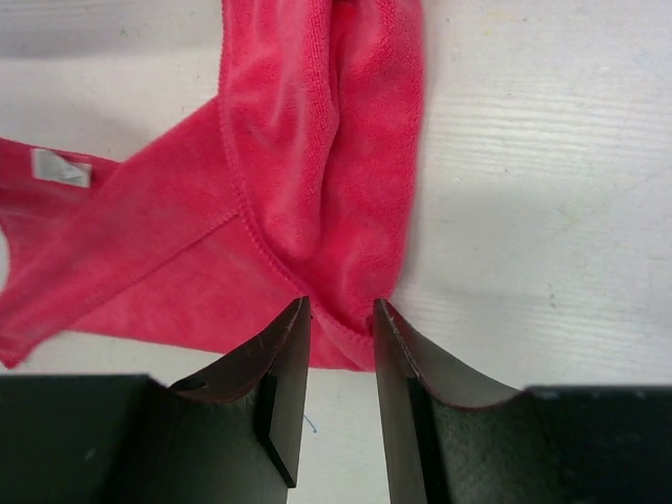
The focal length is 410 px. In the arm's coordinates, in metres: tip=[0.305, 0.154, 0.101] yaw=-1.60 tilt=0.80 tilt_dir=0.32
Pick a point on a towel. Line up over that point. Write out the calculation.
Towel: pixel (271, 200)
Where the gripper would land: (390, 273)
Offset right in the image ≈ -0.066 m
Offset up in the image ≈ 0.039 m
Image right, in the arm's axes = (cos(yaw), sin(yaw)) = (cos(-1.60), sin(-1.60)) = (-0.029, -1.000)
Image up, in the arm's axes = (-sin(yaw), cos(yaw)) = (1.000, -0.029)
Move = offset right * image right + offset up * image up = -0.066 * (-0.029, -1.000) + 0.039 * (1.000, -0.029) = (0.041, 0.065) m
Goal = tip + move = (0.305, 0.154) + (0.041, 0.065) = (0.346, 0.219) m
Distance to move = sqrt(0.041^2 + 0.065^2) = 0.077 m
Lined up to begin with (within 0.02 m)? 0.077 >= 0.02, so no
